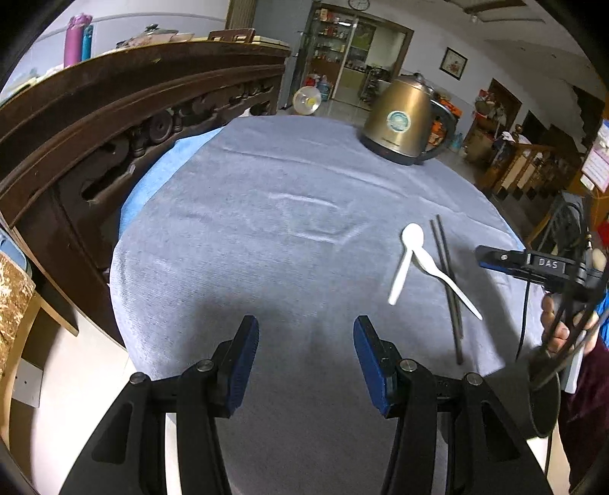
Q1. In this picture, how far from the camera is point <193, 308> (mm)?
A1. around 181 mm

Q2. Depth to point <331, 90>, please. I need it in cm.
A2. around 350.9 cm

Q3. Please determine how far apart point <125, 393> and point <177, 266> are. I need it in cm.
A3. around 16.4 cm

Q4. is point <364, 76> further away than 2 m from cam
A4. yes

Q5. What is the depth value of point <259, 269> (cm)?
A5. around 22.1 cm

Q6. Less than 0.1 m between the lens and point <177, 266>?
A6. no

